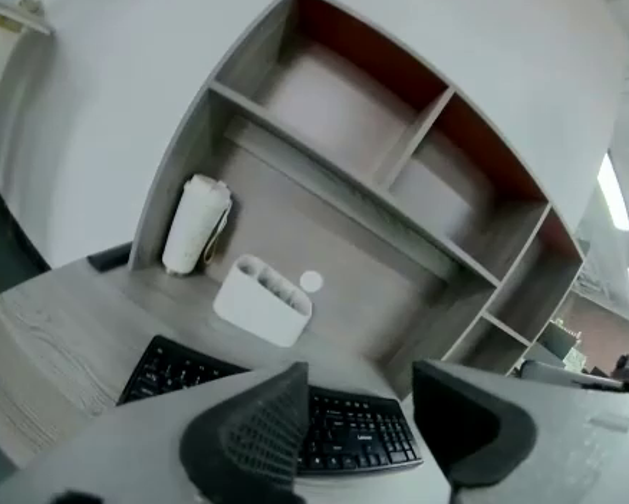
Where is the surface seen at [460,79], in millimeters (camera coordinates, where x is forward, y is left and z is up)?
(343, -304, 399)

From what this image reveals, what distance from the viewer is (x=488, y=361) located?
446 millimetres

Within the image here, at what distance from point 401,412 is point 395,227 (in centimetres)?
39.9

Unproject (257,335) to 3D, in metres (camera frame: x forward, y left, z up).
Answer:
(0.404, 0.112, -0.157)

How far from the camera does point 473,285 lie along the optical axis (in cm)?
38.5

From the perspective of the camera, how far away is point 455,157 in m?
0.39

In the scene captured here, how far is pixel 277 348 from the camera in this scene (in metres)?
0.40

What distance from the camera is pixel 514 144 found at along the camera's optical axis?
14.23 inches

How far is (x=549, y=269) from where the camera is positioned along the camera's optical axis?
0.39 meters

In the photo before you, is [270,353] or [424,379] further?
[270,353]

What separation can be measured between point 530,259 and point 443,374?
0.67m

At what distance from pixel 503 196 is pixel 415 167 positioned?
24.9 cm

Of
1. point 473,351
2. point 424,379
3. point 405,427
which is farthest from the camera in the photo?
point 473,351

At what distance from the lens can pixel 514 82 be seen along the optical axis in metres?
0.32

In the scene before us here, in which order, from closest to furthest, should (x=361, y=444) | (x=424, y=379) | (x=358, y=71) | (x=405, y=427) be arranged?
(x=424, y=379) → (x=361, y=444) → (x=405, y=427) → (x=358, y=71)

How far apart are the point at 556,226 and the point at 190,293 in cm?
80.3

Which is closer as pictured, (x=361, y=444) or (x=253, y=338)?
(x=361, y=444)

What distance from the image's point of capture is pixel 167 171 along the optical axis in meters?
0.32

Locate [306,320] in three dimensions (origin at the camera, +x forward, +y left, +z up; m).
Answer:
(0.410, 0.018, -0.132)

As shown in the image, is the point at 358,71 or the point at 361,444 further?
the point at 358,71

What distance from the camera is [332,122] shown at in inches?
15.66

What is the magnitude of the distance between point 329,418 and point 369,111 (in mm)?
568

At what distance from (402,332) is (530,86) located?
2.497 feet
